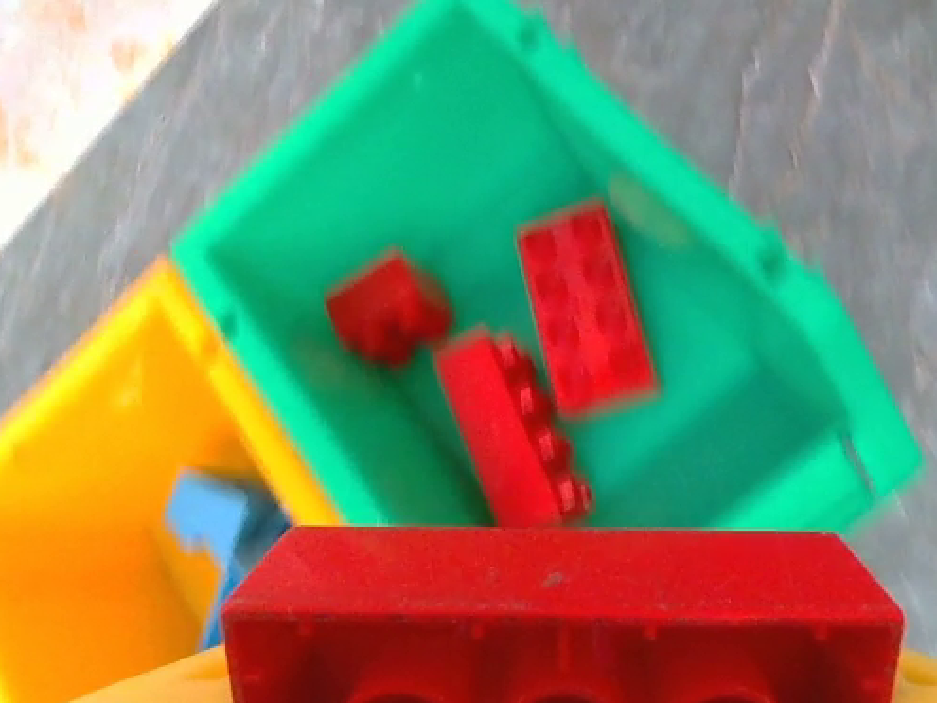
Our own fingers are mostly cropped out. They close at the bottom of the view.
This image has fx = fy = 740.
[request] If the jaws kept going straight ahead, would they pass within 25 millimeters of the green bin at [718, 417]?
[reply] No.
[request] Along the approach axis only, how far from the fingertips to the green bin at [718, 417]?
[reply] 143 millimeters.
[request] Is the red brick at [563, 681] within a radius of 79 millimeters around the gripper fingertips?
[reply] Yes.
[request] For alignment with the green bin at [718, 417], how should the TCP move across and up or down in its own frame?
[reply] 46 millimeters to the right, 37 millimeters down.
